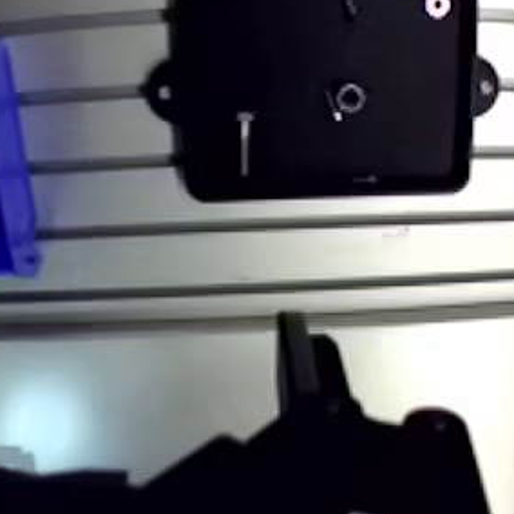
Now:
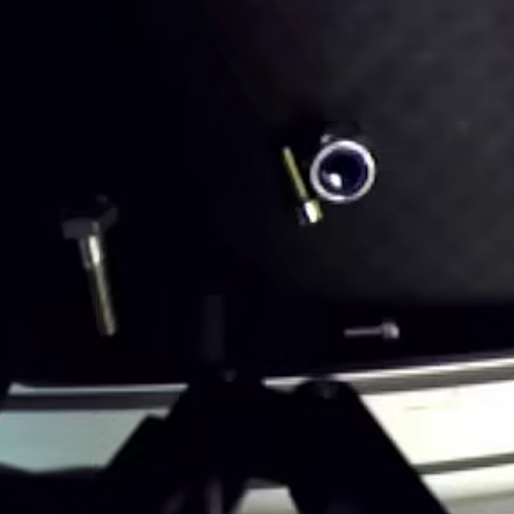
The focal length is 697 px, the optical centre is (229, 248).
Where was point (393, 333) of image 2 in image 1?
[373, 181]
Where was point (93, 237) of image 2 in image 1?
[246, 122]
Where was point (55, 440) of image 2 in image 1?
[198, 253]
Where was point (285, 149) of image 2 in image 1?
[326, 90]
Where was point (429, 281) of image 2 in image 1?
[388, 157]
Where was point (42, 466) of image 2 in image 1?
[187, 272]
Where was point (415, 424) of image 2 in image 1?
[386, 246]
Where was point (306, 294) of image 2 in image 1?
[333, 161]
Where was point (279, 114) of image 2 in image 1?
[323, 76]
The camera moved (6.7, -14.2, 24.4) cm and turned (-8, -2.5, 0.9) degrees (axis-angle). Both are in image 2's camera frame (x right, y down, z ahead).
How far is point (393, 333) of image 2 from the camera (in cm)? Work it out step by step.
In image 1: (373, 181)
Lens distortion: small
Corrected for the turn = (373, 181) rotated by (8, 2.5, -0.9) degrees = (407, 77)
Parallax in y = 77 - 333 = -256 px
Pixels from centre = 77 - 248 = -171 px
Depth = (focal length · move down - pixels from centre · move ahead) / parallax = (697 · (-14.2) - (-171) · 24.4) / (-256) = (-9897.4 - (-4172.4)) / (-256) = -5725 / (-256) = 22.4 cm
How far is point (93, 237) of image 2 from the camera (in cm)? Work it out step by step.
In image 1: (246, 122)
Lens distortion: small
Corrected for the turn = (246, 122) rotated by (8, 2.5, -0.9) degrees = (275, 17)
Parallax in y = 17 - 237 = -220 px
Pixels from centre = 17 - 248 = -231 px
Depth = (focal length · move down - pixels from centre · move ahead) / parallax = (697 · (-14.2) - (-231) · 24.4) / (-220) = (-9897.4 - (-5636.4)) / (-220) = -4261 / (-220) = 19.4 cm
